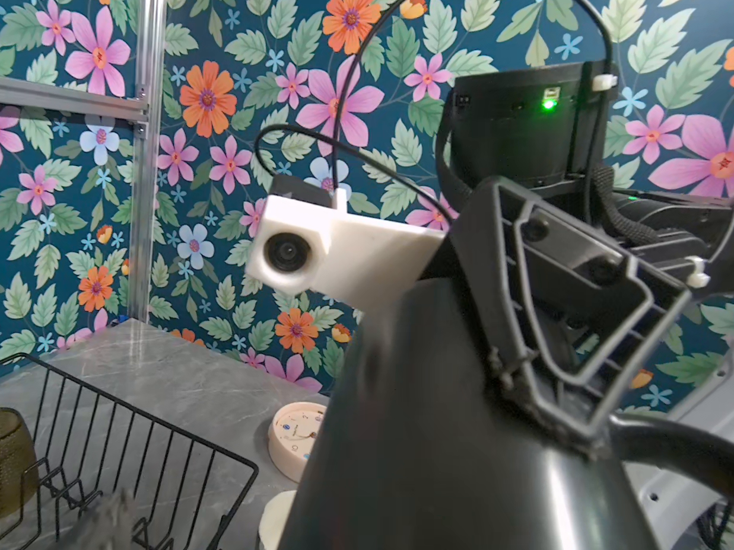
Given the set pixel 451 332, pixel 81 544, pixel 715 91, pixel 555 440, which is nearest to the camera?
pixel 81 544

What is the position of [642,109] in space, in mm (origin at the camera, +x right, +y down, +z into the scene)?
(340, -198, 614)

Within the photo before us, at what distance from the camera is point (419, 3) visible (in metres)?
0.621

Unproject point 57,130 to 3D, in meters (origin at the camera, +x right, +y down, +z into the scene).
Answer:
(-0.486, -0.217, 0.545)

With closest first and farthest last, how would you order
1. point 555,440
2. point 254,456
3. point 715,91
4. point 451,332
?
point 555,440 → point 451,332 → point 254,456 → point 715,91

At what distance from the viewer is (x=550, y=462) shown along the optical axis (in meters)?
0.083

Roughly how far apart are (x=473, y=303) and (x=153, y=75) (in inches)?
31.26

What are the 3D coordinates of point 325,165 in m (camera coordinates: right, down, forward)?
(-0.079, -0.176, 0.696)

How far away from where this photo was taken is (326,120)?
0.678m

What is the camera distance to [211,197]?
0.741 metres

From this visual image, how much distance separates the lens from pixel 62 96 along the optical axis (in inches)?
20.34

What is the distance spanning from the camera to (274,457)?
53.2 cm

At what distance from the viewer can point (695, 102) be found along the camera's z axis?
1.987ft

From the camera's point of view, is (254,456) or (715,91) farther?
(715,91)

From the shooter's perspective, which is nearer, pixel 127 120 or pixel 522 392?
pixel 522 392

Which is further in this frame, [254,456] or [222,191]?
[222,191]

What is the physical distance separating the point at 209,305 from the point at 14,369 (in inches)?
14.14

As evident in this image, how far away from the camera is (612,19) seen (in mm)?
597

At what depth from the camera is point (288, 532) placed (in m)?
0.083

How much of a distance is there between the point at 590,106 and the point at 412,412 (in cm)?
18.7

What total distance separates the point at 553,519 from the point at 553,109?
189 mm

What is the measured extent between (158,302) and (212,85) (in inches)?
17.36
